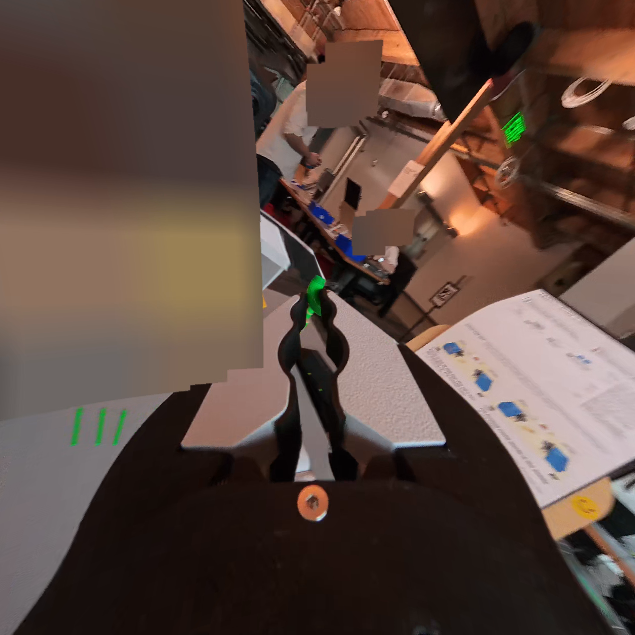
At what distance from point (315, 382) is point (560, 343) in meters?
0.492

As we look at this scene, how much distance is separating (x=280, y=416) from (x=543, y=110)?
517.8 centimetres

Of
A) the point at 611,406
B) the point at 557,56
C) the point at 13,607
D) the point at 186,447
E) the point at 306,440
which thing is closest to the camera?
the point at 186,447

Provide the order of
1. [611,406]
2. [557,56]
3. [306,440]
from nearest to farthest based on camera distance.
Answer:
[611,406]
[306,440]
[557,56]

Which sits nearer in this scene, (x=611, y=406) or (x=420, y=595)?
(x=420, y=595)

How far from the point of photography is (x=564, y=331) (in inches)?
18.90

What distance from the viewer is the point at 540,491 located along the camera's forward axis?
370 mm

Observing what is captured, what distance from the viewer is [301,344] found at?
800 mm

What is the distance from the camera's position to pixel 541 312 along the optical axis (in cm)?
51.4

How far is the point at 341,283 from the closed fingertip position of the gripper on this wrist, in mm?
2884

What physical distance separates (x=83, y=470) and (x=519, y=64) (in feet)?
14.954

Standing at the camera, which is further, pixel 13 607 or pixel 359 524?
pixel 13 607

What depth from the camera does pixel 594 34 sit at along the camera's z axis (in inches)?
93.65

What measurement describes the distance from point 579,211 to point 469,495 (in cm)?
698.7

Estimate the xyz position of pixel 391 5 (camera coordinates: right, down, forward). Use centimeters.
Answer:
(59.9, -252.0, 214.9)

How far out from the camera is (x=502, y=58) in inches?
100.83

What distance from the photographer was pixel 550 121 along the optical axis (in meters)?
3.562

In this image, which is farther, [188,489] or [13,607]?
[13,607]

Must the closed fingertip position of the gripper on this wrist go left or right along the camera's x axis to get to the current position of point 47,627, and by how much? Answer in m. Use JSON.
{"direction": "left", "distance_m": 0.039}

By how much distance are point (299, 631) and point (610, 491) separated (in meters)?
0.522

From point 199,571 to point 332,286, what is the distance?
3.344 metres

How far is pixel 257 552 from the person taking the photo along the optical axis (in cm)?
4.4

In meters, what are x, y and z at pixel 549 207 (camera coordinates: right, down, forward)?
(4.283, -2.036, 4.918)

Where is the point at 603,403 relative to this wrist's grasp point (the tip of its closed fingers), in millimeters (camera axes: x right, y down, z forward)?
(419, 138, 235)

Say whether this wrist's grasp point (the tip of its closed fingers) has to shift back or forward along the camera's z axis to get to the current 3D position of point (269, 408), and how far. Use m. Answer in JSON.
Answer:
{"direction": "back", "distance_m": 0.080}

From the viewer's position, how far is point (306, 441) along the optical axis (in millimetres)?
535

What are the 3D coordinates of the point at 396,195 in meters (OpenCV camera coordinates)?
(1.046, -1.612, 3.533)
